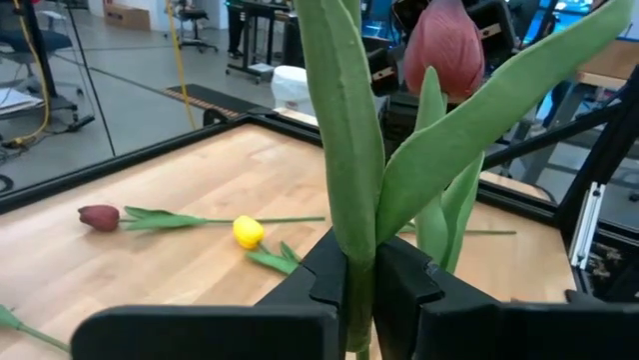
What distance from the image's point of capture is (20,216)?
42.5 centimetres

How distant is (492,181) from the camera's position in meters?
0.754

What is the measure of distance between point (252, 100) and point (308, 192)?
3617 mm

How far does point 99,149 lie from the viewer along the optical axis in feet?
7.917

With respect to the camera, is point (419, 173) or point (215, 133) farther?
point (215, 133)

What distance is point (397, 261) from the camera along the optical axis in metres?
0.074

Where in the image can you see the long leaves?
(344, 120)

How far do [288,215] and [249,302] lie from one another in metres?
0.180

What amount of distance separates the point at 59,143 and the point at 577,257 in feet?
10.033

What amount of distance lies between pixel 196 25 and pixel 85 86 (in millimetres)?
3752

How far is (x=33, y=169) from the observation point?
2053 millimetres

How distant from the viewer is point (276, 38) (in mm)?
5152

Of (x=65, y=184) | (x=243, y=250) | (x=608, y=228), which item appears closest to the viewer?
(x=243, y=250)

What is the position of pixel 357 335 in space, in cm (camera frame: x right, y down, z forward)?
(1.0, 4.2, 8.9)

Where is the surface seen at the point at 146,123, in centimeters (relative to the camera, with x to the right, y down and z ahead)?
(-160.0, -54.2, 292.2)

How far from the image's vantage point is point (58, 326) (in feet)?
1.011

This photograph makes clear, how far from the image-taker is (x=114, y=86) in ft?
12.007

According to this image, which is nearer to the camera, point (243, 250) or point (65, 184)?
point (243, 250)
